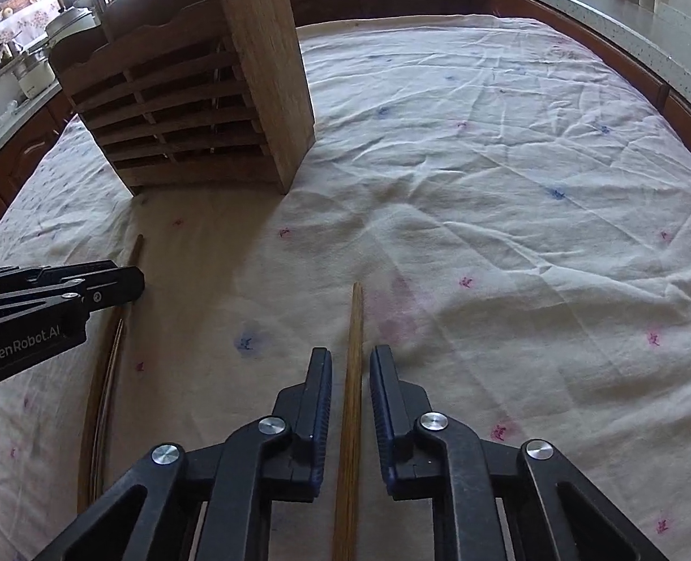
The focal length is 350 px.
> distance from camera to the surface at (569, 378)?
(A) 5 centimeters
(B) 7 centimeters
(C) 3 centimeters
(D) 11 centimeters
D
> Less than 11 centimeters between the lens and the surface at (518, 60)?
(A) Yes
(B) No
B
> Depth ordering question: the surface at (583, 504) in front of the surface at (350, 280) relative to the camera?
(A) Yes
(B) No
A
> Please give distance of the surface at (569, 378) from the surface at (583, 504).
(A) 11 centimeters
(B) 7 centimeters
B
